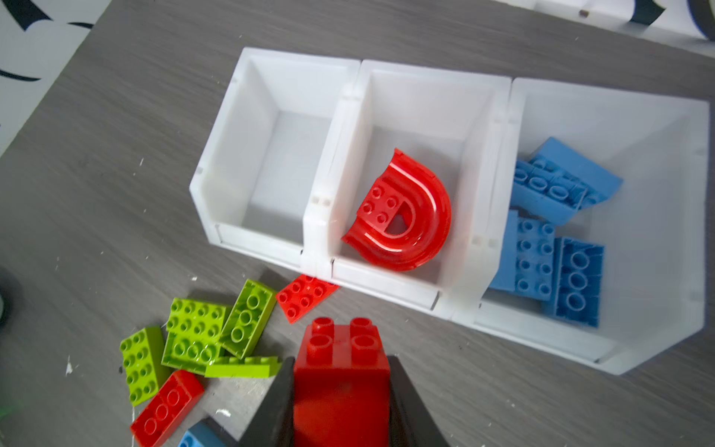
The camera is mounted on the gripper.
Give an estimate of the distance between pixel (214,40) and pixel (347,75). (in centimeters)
approx. 27.3 cm
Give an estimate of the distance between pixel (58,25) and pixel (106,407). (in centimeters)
approx. 58.2 cm
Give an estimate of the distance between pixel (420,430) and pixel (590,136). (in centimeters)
approx. 26.5 cm
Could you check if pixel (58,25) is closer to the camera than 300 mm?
nope
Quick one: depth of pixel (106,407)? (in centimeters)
approx. 27.4 cm
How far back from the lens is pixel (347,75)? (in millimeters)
approx. 216 mm
